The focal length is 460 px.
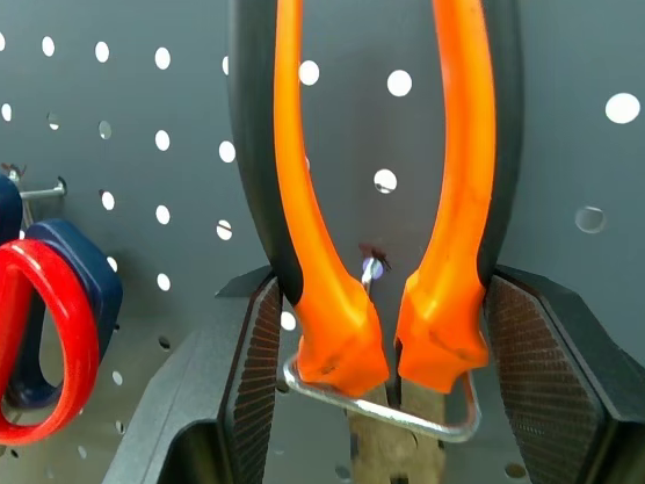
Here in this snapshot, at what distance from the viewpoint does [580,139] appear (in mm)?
100

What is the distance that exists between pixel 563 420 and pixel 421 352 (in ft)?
0.099

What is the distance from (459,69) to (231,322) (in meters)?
0.055

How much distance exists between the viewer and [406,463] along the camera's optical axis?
11.6cm

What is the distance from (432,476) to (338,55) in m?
0.111

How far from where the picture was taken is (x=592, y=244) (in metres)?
0.105

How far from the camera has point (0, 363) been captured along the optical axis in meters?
0.144

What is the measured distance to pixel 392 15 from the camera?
0.109 m

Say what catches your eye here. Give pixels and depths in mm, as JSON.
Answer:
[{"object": "orange-and-black pliers", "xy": [297, 193], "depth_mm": 78}]

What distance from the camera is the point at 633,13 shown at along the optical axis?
0.299 feet

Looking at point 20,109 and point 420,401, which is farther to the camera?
point 20,109

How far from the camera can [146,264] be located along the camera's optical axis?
0.513 feet

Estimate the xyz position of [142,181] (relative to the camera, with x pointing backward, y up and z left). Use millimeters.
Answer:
(-148, 19, 58)

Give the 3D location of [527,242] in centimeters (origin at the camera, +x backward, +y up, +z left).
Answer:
(-11.0, 0.0, -5.0)

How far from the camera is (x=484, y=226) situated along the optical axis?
0.268ft

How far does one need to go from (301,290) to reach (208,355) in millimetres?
24

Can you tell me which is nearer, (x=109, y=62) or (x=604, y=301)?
(x=604, y=301)
